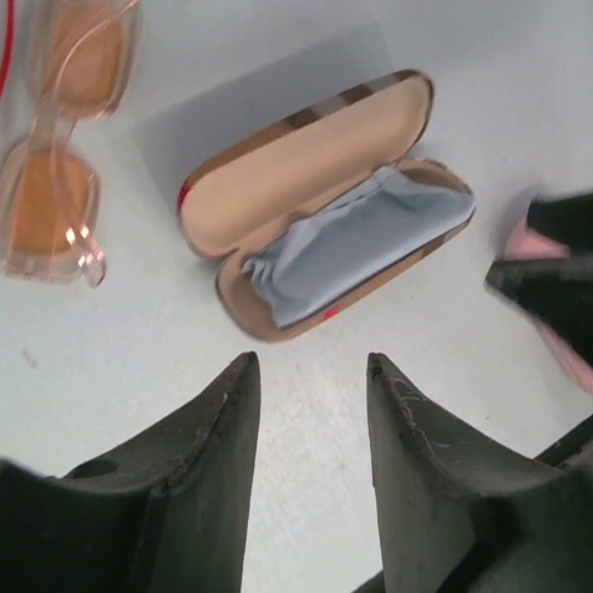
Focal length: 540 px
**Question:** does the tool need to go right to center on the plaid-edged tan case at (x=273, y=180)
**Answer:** no

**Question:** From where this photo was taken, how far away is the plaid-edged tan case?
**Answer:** roughly 27.8 centimeters

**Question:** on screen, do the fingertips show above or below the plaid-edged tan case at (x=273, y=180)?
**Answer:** below

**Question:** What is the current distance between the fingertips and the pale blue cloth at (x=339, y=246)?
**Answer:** roughly 16.0 centimeters

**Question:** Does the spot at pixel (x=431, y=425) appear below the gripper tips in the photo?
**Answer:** yes

